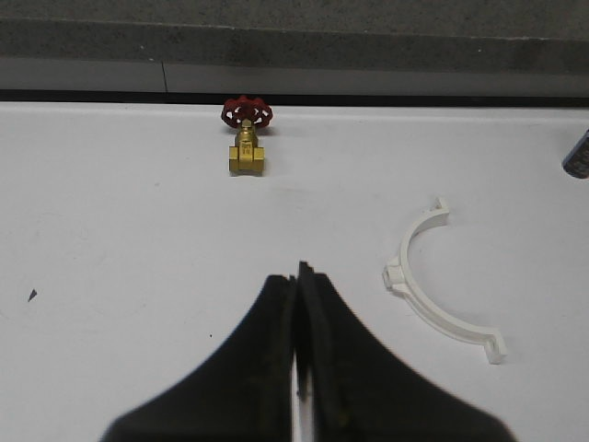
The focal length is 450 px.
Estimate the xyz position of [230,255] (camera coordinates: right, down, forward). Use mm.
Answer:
(-56, 47, 390)

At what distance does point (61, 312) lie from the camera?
1.134ft

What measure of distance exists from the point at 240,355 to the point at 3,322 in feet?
1.104

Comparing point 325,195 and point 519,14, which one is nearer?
point 325,195

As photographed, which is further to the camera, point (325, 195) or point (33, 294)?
point (325, 195)

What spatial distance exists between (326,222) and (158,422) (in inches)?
14.46

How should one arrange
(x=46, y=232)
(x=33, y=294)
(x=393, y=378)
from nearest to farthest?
1. (x=393, y=378)
2. (x=33, y=294)
3. (x=46, y=232)

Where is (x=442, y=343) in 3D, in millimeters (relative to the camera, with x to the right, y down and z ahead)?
(115, 112, 354)

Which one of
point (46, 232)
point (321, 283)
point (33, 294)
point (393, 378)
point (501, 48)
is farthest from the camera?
point (501, 48)

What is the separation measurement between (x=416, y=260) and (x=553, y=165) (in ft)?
0.691

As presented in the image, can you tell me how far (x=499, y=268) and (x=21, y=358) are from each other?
0.386 metres

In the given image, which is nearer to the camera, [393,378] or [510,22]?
[393,378]

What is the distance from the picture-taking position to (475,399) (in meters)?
0.329

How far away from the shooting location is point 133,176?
0.437m

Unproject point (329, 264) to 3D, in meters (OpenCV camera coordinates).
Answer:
(0.030, 0.056, 0.392)

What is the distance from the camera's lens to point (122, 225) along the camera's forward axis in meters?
0.400

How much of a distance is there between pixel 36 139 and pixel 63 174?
0.059 meters

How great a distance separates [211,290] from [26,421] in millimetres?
147

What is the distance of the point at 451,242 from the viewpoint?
16.41 inches

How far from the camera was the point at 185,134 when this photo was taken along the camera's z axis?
18.78 inches

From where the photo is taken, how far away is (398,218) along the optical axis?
43.0 cm

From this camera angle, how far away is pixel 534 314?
1.230ft

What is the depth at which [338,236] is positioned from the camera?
41.2 cm
